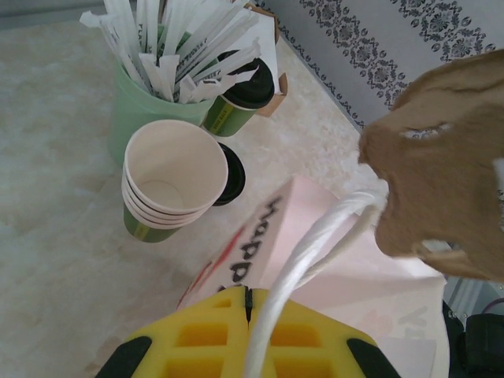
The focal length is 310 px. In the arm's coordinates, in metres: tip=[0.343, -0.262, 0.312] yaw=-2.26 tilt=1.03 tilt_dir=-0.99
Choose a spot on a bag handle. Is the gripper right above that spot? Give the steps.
Bag handle: at (296, 272)
Spot straight below the gripper: (249, 304)
Gap right in the image ≈ -0.003 m
Gap up in the image ≈ 0.003 m
Image right, in the arm's axes = (cos(yaw), sin(yaw)) = (cos(-2.26), sin(-2.26)) = (-0.636, -0.772)
Image up, in the arm's axes = (-sin(yaw), cos(yaw)) = (0.772, -0.636)
Move = gap right × image right + gap up × image up = -0.003 × (-0.636, -0.772) + 0.003 × (0.772, -0.636) = (0.004, 0.000) m
New position = tip + move = (0.343, -0.262) + (0.004, 0.000) = (0.347, -0.262) m
Distance to move = √(0.004² + 0.000²) = 0.004 m
Lined up (within 0.02 m)? 0.004 < 0.02, so yes
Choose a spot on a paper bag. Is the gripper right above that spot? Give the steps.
Paper bag: at (386, 297)
Spot straight below the gripper: (249, 304)
Gap right in the image ≈ 0.119 m
Gap up in the image ≈ 0.020 m
Image right, in the arm's axes = (cos(yaw), sin(yaw)) = (cos(-2.26), sin(-2.26)) = (-0.636, -0.772)
Image up, in the arm's axes = (-sin(yaw), cos(yaw)) = (0.772, -0.636)
Move = gap right × image right + gap up × image up = 0.119 × (-0.636, -0.772) + 0.020 × (0.772, -0.636) = (-0.060, -0.105) m
New position = tip + move = (0.343, -0.262) + (-0.060, -0.105) = (0.283, -0.367) m
Distance to move = √((-0.060)² + (-0.105)²) = 0.121 m
Lined up (within 0.02 m)? 0.121 ≥ 0.02, so no
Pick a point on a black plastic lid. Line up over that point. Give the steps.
Black plastic lid: at (253, 94)
Spot straight below the gripper: (249, 304)
Gap right in the image ≈ 0.084 m
Gap up in the image ≈ 0.280 m
Image right, in the arm's axes = (cos(yaw), sin(yaw)) = (cos(-2.26), sin(-2.26)) = (-0.636, -0.772)
Image up, in the arm's axes = (-sin(yaw), cos(yaw)) = (0.772, -0.636)
Move = gap right × image right + gap up × image up = 0.084 × (-0.636, -0.772) + 0.280 × (0.772, -0.636) = (0.163, -0.243) m
New position = tip + move = (0.343, -0.262) + (0.163, -0.243) = (0.506, -0.505) m
Distance to move = √(0.163² + (-0.243)²) = 0.293 m
Lined up before the move (within 0.02 m)? 0.293 ≥ 0.02, so no
